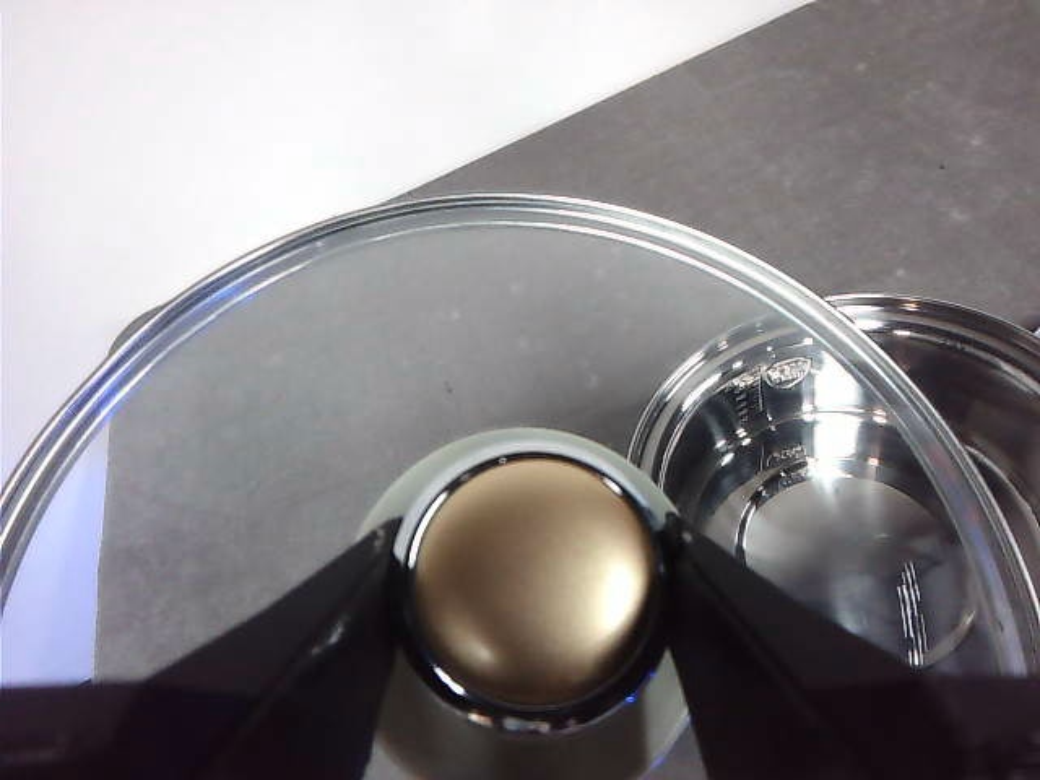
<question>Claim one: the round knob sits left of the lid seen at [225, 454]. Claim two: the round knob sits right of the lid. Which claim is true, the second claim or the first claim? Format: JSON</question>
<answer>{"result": "the second claim"}</answer>
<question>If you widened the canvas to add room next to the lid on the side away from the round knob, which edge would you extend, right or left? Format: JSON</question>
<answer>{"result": "left"}</answer>
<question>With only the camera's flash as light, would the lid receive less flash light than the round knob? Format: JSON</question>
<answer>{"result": "yes"}</answer>
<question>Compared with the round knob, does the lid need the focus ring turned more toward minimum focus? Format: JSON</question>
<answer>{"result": "no"}</answer>
